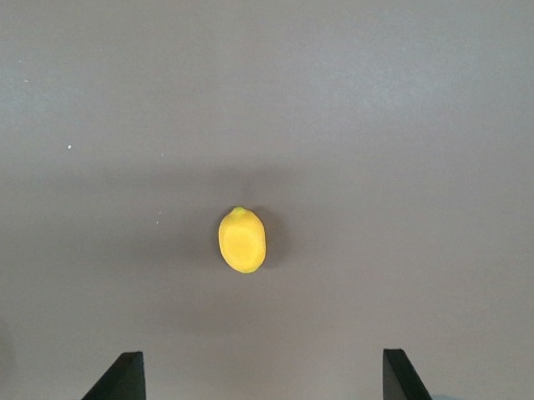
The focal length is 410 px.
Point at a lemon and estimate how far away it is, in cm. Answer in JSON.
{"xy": [242, 244], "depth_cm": 53.1}
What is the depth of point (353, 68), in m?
0.527
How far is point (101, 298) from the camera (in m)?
0.614
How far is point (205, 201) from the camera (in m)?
0.575
